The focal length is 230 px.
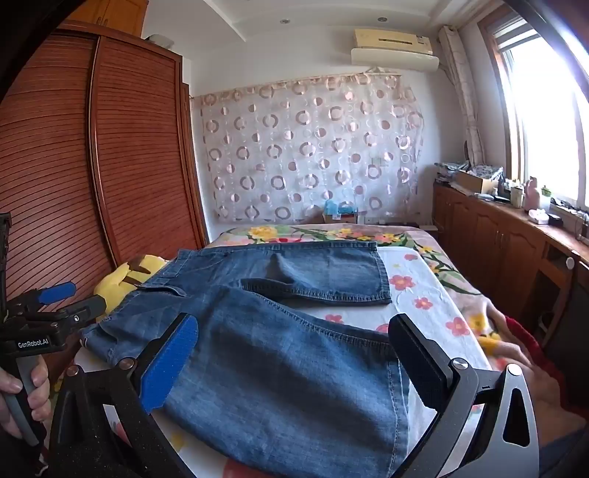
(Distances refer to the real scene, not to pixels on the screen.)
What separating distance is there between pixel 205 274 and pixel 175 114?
4.099ft

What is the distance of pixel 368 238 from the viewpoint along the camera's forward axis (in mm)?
1273

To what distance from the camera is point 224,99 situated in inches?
72.21

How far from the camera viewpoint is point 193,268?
1.564 feet

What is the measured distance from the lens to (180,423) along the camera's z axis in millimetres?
148

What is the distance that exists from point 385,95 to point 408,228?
1.26 meters

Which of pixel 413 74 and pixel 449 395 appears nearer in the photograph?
pixel 449 395

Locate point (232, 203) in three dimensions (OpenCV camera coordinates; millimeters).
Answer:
(-615, -507, 2265)

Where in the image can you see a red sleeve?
(526, 338)

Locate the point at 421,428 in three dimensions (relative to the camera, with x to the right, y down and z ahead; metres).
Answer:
(0.119, 0.162, 0.140)

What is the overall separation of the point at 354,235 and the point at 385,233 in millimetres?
208

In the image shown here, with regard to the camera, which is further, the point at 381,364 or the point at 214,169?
the point at 214,169

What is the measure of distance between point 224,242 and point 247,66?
1.82m

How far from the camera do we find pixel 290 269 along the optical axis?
0.43 meters

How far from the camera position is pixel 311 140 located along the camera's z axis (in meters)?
1.90

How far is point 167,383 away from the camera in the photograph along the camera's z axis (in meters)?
0.07

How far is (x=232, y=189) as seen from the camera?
2.20 meters

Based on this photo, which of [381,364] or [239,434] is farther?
[381,364]
